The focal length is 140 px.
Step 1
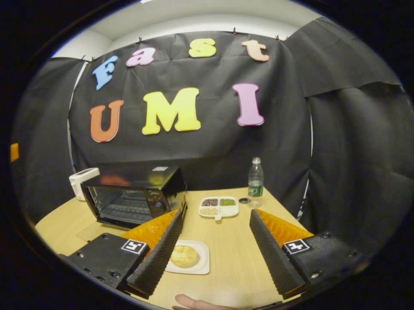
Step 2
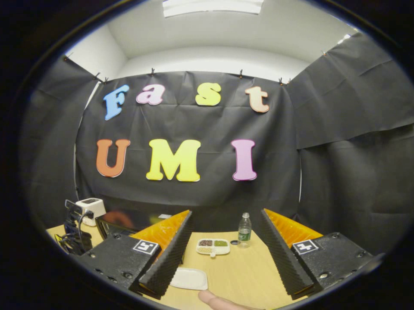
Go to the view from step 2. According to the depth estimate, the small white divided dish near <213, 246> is 53.1cm from the camera.
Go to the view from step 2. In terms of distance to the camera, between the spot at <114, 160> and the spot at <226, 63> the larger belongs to the spot at <226, 63>.
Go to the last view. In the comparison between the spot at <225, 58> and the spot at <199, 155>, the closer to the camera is the spot at <199, 155>.
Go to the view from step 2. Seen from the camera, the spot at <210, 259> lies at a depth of 43.2cm.
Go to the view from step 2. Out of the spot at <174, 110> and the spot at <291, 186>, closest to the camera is the spot at <291, 186>.
